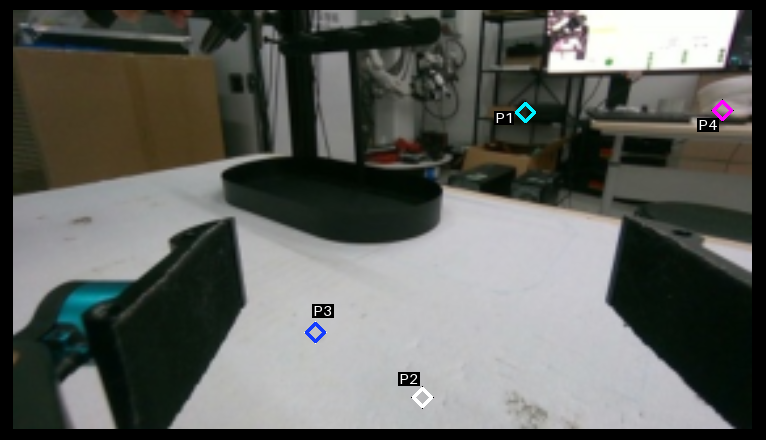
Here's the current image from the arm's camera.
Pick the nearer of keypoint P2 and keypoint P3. keypoint P2
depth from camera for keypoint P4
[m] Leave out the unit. 1.32
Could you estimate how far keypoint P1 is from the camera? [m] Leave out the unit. 3.00
